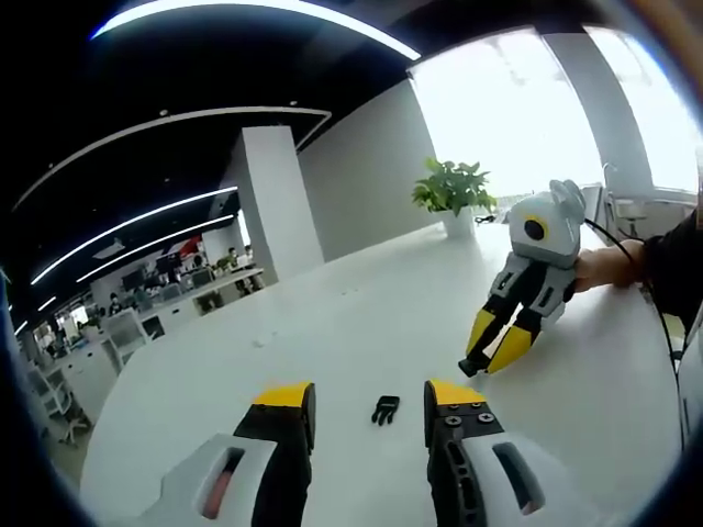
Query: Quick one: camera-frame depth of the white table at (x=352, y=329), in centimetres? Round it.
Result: 34 cm.
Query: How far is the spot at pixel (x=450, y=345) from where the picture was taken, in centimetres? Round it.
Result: 24 cm.
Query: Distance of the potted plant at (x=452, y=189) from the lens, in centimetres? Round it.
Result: 88 cm.
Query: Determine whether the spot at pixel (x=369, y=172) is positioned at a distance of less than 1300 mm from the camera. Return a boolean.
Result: False
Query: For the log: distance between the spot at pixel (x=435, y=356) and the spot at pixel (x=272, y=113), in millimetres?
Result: 3570 mm.
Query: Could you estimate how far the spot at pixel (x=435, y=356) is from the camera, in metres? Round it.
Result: 0.23 m.
